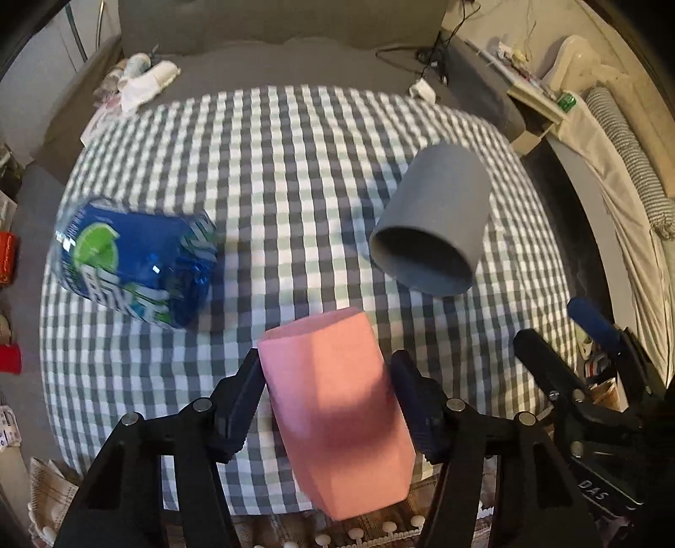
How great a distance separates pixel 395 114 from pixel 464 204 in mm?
177

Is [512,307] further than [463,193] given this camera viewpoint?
Yes

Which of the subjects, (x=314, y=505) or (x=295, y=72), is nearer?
(x=314, y=505)

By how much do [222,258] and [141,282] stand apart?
0.075 m

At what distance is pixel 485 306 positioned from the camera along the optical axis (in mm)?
196

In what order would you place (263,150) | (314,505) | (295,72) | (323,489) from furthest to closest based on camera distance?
(295,72) > (263,150) > (314,505) > (323,489)

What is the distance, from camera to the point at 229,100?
21.0 centimetres

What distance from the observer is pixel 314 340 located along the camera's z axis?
89mm

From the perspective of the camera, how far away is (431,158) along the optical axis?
153mm

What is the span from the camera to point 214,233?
14.8 centimetres

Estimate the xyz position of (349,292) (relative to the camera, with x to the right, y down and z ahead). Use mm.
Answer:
(15, 3, 179)

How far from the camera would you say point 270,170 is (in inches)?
7.64

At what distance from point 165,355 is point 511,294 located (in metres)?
0.293

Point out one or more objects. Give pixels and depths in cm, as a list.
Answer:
- faceted pink plastic cup (338, 413): 8.6 cm
- crumpled blue plastic bottle (135, 261): 10.0 cm

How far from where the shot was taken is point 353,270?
183mm

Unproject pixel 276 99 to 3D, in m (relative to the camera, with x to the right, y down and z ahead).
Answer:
(-0.054, -0.198, 0.216)

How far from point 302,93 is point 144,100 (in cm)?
59.2

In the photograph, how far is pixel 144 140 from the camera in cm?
18.5
